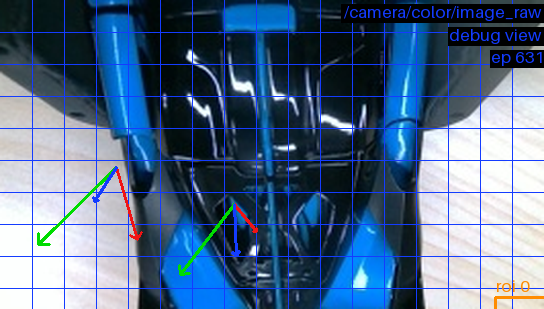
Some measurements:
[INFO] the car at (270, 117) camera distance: 80 mm
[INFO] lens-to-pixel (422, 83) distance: 79 mm
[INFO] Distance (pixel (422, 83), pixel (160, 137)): 49 mm
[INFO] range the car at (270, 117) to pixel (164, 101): 20 mm
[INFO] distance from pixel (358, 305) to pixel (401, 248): 15 mm
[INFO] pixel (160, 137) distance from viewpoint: 84 mm
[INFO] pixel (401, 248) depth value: 88 mm
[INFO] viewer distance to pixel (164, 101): 82 mm
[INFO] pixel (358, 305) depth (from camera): 91 mm
